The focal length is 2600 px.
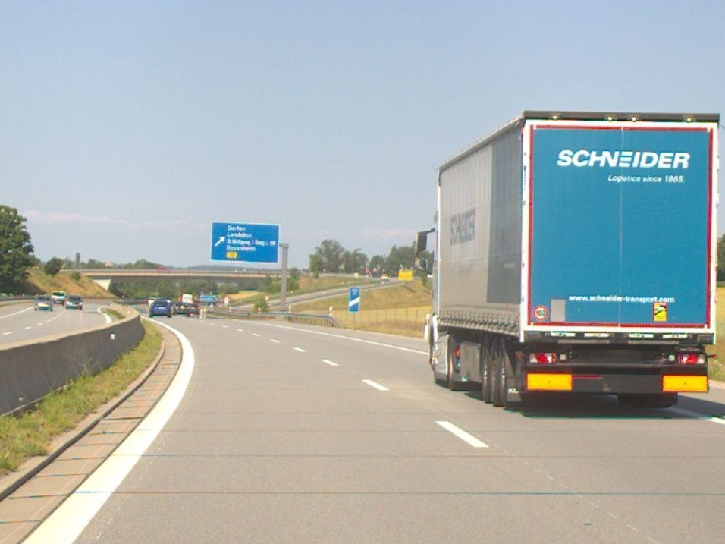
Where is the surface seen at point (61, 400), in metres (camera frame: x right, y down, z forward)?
(-3.95, 1.68, 34.07)

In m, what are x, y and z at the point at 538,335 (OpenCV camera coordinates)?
(2.22, 0.79, 32.74)

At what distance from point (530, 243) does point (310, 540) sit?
19071 mm

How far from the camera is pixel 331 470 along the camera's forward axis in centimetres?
2324

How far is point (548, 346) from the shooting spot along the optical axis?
34.9 metres

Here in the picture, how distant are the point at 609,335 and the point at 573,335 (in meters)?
0.46

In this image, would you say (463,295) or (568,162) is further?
(463,295)

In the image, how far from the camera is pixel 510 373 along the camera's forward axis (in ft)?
126

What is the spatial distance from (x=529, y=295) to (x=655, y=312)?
10.2ft

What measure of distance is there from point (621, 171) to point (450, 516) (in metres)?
14.8

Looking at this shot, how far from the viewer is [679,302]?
1287 inches

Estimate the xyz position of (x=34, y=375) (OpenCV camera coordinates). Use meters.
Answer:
(-4.13, 1.29, 32.67)

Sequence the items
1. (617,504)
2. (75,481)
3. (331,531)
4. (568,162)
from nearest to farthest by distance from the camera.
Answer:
(331,531) → (617,504) → (75,481) → (568,162)

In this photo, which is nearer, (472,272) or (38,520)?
(38,520)

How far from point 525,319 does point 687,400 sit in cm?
246

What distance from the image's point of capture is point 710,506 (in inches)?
759

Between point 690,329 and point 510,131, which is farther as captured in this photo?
point 510,131

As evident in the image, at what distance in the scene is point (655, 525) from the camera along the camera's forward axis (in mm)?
17636

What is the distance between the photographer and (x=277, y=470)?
76.1 feet

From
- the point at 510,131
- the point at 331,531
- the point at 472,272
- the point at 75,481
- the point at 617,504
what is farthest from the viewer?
the point at 472,272

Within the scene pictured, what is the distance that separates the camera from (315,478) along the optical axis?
2202 centimetres

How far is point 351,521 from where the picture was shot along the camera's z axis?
17890mm

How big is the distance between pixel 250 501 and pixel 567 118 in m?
13.9
